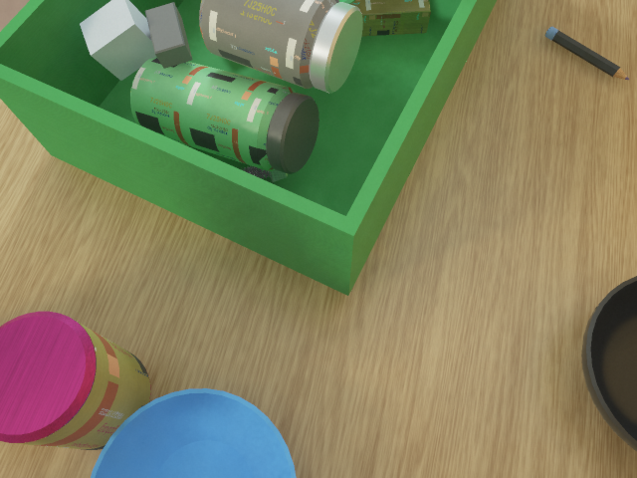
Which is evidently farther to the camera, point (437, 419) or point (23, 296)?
point (23, 296)

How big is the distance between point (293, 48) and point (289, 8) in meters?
0.03

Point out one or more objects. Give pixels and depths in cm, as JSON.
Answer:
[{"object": "can", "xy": [65, 383], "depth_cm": 30.1}]

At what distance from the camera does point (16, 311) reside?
1.422 feet

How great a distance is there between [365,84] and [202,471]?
0.36 m

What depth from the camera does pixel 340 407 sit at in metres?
0.40

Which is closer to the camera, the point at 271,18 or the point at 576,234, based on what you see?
the point at 271,18

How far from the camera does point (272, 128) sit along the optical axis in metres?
0.39

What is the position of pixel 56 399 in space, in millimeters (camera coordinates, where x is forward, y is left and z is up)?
(298, 145, -89)

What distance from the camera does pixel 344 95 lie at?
1.660 feet

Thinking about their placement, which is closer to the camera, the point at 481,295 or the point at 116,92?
the point at 481,295

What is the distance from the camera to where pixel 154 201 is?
1.512 ft

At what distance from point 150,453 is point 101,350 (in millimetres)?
101

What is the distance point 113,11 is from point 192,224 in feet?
0.58

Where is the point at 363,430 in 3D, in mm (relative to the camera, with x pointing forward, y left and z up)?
(391, -33, -139)

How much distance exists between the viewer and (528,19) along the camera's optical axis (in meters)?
0.54

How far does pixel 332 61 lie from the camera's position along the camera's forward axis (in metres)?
0.36

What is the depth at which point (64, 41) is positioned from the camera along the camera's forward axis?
43.7 centimetres
